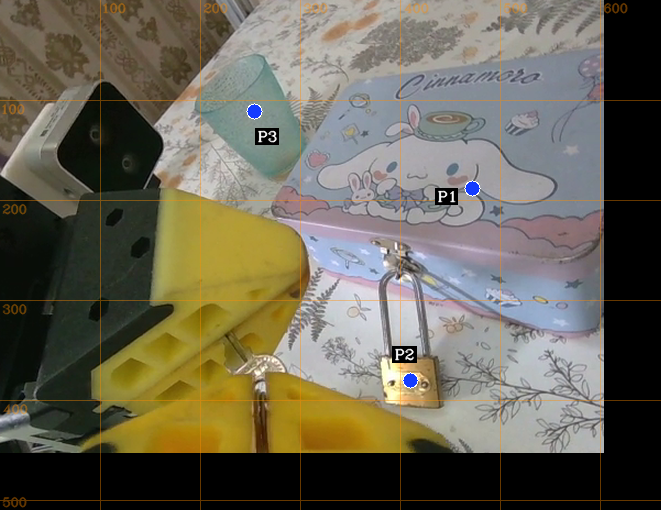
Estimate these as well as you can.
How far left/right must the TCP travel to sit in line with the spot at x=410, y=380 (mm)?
81 to the right
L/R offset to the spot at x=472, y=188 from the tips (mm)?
105 to the right
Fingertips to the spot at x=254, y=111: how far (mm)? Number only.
308
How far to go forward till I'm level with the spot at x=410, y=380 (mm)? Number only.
100
